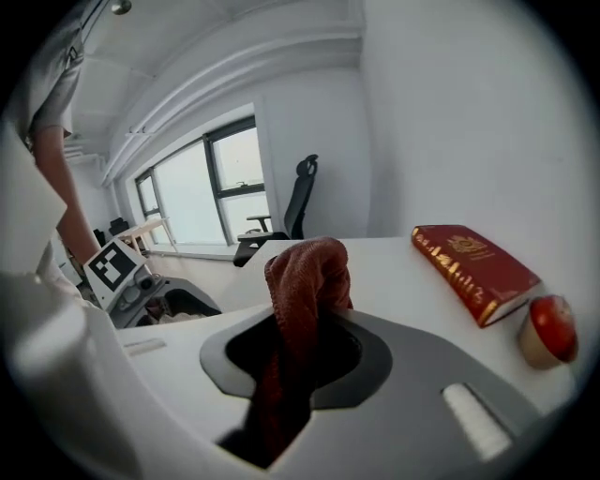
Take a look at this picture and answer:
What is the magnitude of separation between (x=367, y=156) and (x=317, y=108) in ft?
2.139

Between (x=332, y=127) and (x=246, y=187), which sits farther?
(x=246, y=187)

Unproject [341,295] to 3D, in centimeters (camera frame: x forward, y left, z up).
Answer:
(9.3, -3.0, -4.3)

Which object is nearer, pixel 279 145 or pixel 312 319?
pixel 312 319

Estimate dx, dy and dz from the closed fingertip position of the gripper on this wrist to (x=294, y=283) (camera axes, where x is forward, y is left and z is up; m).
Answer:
(-0.031, -0.004, 0.026)

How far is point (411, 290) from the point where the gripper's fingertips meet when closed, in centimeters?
22.5

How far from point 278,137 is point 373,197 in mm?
1079

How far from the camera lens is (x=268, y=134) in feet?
4.017

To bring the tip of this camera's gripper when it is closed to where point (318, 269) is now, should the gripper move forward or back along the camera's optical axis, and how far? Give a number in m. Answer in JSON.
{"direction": "back", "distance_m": 0.022}

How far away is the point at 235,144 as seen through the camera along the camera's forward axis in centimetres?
157.1

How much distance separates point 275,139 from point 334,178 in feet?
2.330

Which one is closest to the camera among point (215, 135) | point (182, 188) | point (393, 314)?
point (393, 314)

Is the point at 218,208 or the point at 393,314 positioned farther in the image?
the point at 218,208

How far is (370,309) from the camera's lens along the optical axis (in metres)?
0.186

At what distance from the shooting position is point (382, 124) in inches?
29.12

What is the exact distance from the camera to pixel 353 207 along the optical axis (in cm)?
137.3

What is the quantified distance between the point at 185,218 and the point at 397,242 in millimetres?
2996

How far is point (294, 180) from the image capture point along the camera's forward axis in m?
1.371

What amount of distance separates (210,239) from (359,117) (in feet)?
8.707

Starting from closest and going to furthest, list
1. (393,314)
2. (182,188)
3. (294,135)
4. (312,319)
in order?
(312,319) → (393,314) → (294,135) → (182,188)

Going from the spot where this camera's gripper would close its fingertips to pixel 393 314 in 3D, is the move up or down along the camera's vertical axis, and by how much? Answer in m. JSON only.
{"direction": "down", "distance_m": 0.063}

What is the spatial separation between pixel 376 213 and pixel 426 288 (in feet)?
3.475

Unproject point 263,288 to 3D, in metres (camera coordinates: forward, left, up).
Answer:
(0.263, 0.071, -0.103)

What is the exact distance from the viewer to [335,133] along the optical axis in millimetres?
1124

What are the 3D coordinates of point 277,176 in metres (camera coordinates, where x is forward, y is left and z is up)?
(1.381, 0.235, 0.607)

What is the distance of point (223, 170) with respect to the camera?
1.739m

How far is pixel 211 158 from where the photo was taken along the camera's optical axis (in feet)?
5.422
